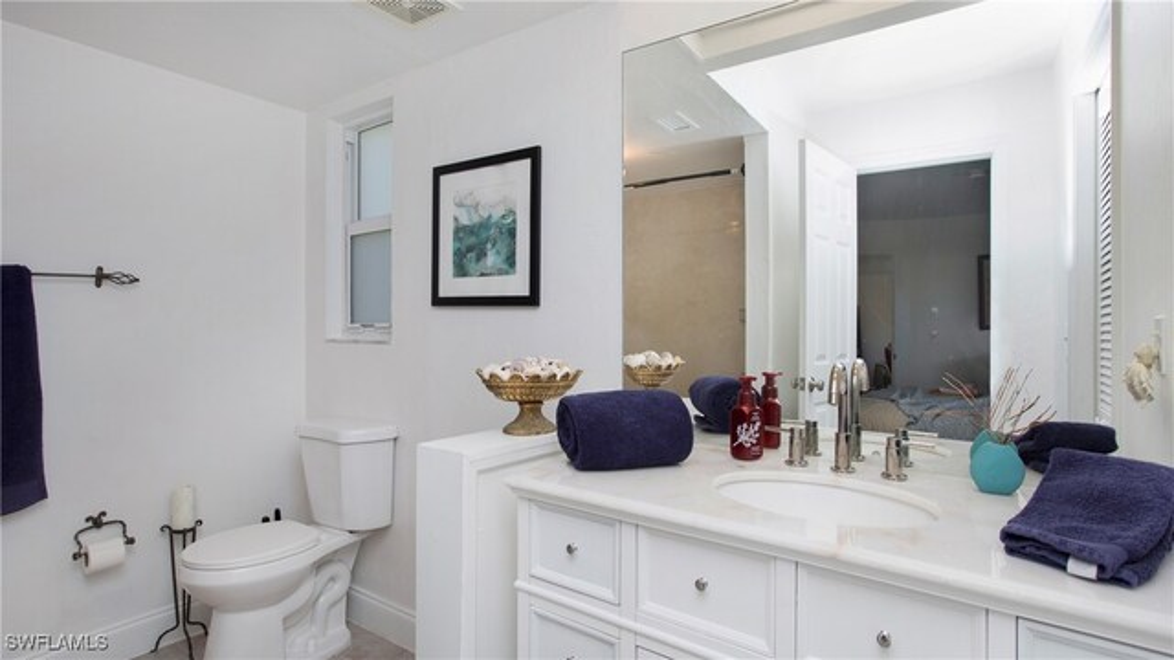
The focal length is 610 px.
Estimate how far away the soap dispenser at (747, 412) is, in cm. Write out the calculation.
Opposite edges: (747, 375), (746, 461)
Physical size ≈ 21.0 cm
Apparent size = √((747 - 746)² + (461 - 375)²) = 86 px
Depth = focal length · physical size / apparent size = 610 · 21.0 / 86 = 149.0 cm
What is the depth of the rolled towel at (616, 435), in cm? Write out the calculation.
Opposite edges: (556, 434), (694, 426)
Physical size ≈ 32.2 cm
Apparent size = √((694 - 556)² + (434 - 426)²) = 138 px
Depth = focal length · physical size / apparent size = 610 · 32.2 / 138 = 142.3 cm
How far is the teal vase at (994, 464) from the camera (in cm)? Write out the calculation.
Opposite edges: (969, 467), (1026, 467)
Physical size ≈ 11.1 cm
Apparent size = 1026 - 969 = 57 px
Depth = focal length · physical size / apparent size = 610 · 11.1 / 57 = 118.8 cm
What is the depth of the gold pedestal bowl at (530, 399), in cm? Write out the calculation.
Opposite edges: (478, 376), (581, 372)
Physical size ≈ 28.9 cm
Apparent size = √((581 - 478)² + (376 - 372)²) = 103 px
Depth = focal length · physical size / apparent size = 610 · 28.9 / 103 = 171.2 cm
